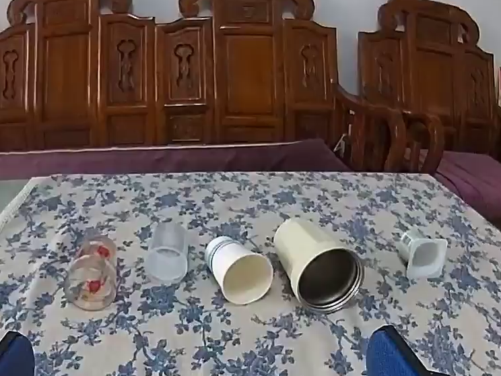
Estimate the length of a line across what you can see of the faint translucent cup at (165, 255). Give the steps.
Real size ≈ 9.0 cm
Endpoints: (165, 284), (167, 222)
Size in the image = √((167 - 165)² + (284 - 222)²) = 62 px
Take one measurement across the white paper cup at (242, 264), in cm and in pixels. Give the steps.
Real size ≈ 6.5 cm
Endpoints: (216, 279), (262, 254)
Size in the image = √((262 - 216)² + (279 - 254)²) = 52 px
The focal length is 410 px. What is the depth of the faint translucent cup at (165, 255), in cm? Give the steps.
Depth = focal length × real size / size in the image = 410 × 9.0 / 62 = 59.5 cm
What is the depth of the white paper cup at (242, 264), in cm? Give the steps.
Depth = focal length × real size / size in the image = 410 × 6.5 / 52 = 51.2 cm
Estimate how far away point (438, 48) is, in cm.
145.6
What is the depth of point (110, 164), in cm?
134.4
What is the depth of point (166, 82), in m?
1.51
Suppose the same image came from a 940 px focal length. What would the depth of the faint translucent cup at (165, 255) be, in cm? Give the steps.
Depth = focal length × real size / size in the image = 940 × 9.0 / 62 = 136.5 cm
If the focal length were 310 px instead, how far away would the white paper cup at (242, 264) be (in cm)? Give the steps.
Depth = focal length × real size / size in the image = 310 × 6.5 / 52 = 38.8 cm
